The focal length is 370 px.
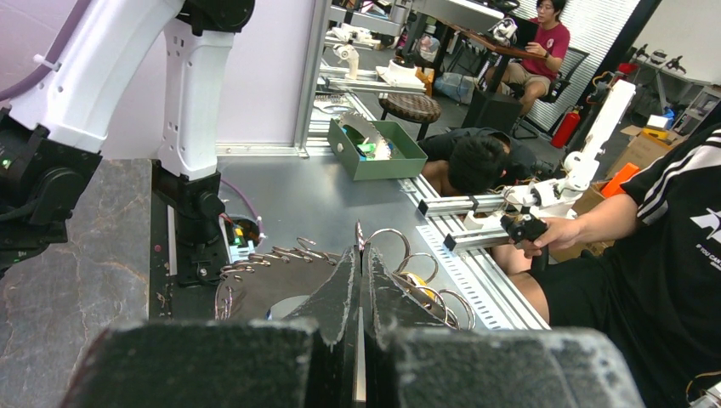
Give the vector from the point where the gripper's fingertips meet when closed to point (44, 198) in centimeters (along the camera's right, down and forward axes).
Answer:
(-28.1, -2.4, 17.0)

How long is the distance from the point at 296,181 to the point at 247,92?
0.719 ft

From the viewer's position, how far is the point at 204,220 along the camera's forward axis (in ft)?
1.816

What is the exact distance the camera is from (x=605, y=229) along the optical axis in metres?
0.742

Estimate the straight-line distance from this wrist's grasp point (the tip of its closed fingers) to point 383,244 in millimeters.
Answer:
574

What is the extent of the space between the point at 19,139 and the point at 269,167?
0.520 m

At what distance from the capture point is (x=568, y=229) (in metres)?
0.705

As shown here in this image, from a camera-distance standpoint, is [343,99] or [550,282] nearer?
[550,282]

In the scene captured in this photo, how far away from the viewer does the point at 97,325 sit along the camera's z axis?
458mm

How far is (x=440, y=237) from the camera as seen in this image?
0.783 meters

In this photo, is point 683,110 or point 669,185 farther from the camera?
point 683,110

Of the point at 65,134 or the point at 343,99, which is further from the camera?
the point at 343,99

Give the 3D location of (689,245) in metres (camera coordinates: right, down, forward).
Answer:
(0.605, 0.076, 0.679)

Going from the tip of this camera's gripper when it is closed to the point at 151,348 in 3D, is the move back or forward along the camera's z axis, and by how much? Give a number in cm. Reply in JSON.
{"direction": "back", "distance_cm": 11.8}

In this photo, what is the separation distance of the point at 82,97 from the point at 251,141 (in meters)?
0.550

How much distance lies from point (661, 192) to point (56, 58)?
95.5 cm

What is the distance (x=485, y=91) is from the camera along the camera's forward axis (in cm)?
334.1

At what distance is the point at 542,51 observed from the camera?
305.5 centimetres

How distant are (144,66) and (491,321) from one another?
780 millimetres

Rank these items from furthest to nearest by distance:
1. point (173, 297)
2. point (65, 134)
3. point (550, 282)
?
point (550, 282) → point (173, 297) → point (65, 134)

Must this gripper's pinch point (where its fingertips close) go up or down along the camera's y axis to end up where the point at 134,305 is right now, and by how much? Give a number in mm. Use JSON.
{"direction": "down", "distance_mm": 118}

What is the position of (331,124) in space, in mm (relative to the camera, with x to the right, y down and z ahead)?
(-90, -206, 942)

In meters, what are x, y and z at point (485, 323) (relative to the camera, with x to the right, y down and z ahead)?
(0.203, 0.202, 0.623)

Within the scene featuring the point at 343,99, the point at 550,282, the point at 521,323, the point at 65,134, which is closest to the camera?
the point at 65,134

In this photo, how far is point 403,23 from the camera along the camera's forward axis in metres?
0.899

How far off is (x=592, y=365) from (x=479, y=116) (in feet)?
11.333

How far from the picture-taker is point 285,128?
88.8 cm
